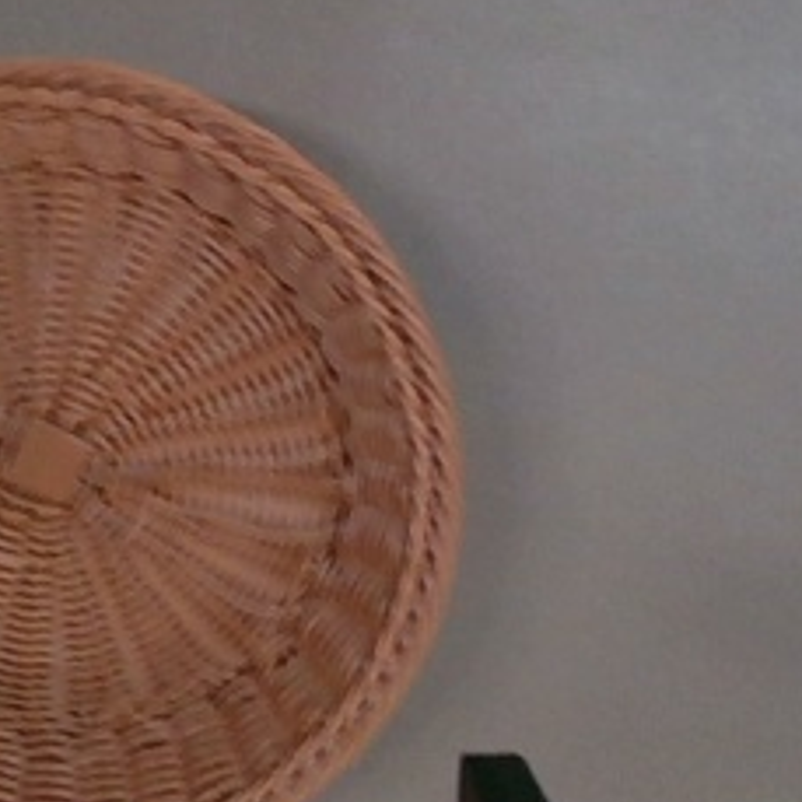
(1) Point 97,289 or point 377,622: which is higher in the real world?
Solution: Point 377,622 is higher.
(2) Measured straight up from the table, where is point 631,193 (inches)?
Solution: It's 0.0 inches up.
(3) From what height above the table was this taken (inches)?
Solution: It's 19.9 inches up.
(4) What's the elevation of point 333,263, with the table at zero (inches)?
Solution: Its height is 2.1 inches.
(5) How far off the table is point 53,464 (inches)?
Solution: Its height is 0.7 inches.
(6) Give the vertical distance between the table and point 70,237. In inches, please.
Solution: Its height is 0.6 inches.
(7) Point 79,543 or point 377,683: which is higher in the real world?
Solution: It's point 377,683.
